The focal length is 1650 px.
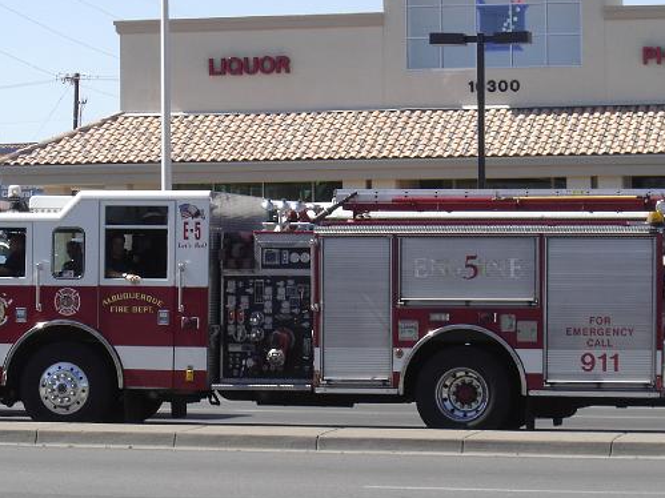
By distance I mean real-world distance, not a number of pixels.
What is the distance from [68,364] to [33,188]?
77.4 ft

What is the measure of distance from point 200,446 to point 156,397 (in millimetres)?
2434

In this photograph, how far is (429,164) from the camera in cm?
3786

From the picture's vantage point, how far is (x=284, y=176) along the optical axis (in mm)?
39027

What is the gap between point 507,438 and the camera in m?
16.3

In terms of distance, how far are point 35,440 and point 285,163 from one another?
22.0 m

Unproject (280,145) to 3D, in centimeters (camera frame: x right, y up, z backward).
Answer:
(-123, 244, -3909)

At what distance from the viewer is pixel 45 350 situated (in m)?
18.5

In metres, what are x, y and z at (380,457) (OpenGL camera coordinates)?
(0.46, -2.01, -15.92)

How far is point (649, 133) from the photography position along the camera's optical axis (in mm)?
37630

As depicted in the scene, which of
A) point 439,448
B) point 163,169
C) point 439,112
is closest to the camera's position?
point 439,448

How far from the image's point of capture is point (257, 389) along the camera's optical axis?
1815 centimetres

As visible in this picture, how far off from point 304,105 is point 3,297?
75.6 feet

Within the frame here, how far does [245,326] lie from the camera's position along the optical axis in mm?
18306

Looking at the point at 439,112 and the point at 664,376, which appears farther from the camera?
the point at 439,112

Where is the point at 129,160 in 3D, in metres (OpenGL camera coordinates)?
(-4.82, 2.11, -39.26)

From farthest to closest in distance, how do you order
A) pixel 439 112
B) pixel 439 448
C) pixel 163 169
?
1. pixel 439 112
2. pixel 163 169
3. pixel 439 448

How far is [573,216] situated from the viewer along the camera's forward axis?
17.8 metres

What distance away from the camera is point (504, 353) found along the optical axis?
1779 centimetres

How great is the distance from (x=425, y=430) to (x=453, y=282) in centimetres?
171

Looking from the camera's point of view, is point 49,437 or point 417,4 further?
point 417,4

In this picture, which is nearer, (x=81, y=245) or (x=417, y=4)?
(x=81, y=245)

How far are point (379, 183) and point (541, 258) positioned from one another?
2104 cm
